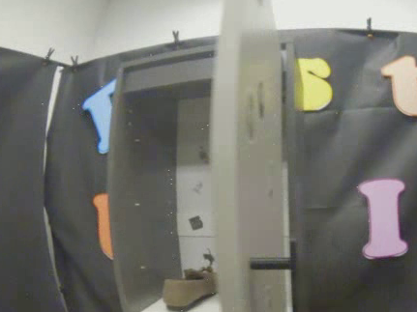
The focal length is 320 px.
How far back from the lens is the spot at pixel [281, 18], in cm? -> 127.0
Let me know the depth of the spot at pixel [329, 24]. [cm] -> 119.2
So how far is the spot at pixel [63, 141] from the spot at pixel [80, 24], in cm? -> 82.2
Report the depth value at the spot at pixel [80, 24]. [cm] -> 160.6
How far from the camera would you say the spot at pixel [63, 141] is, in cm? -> 140.5
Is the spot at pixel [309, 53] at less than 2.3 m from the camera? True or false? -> True.
